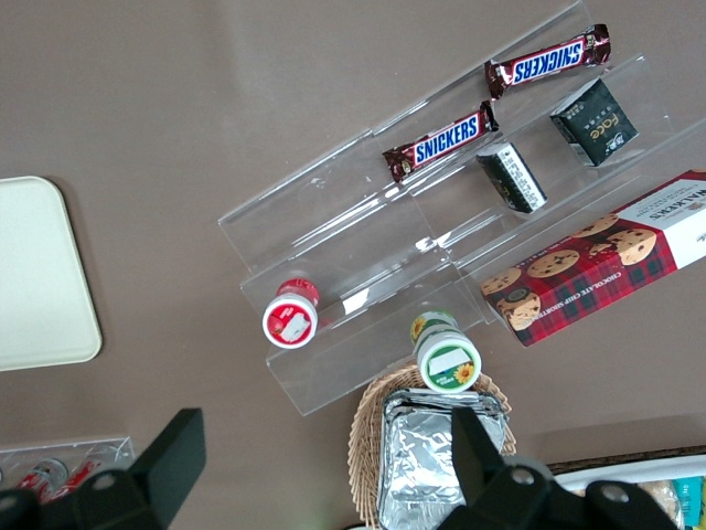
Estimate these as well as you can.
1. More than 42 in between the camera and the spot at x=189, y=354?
no
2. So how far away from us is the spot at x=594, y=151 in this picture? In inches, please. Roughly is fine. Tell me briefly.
The spot at x=594, y=151 is at a depth of 17 in.
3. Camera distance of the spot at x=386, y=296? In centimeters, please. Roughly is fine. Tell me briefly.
Along the camera's viewing axis, the spot at x=386, y=296 is 53 cm out.
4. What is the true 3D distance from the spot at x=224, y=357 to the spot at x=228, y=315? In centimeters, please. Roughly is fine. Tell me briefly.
The straight-line distance between the spot at x=224, y=357 and the spot at x=228, y=315 is 6 cm.
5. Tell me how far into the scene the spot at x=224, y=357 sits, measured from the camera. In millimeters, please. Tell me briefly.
Measured from the camera, the spot at x=224, y=357 is 607 mm away.
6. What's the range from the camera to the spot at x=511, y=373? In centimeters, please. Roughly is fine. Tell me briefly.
Relative to the camera, the spot at x=511, y=373 sits at a depth of 62 cm.
